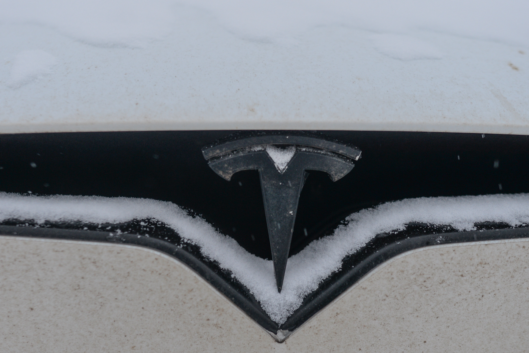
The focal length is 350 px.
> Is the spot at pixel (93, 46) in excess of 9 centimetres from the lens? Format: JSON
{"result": true}
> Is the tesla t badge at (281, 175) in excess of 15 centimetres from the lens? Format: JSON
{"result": true}
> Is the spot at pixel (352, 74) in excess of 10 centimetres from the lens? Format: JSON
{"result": true}
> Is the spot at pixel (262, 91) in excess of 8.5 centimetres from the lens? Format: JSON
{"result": true}
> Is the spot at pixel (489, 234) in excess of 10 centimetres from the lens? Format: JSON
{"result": true}
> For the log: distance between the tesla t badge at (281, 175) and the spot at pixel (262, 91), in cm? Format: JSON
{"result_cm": 4.7}
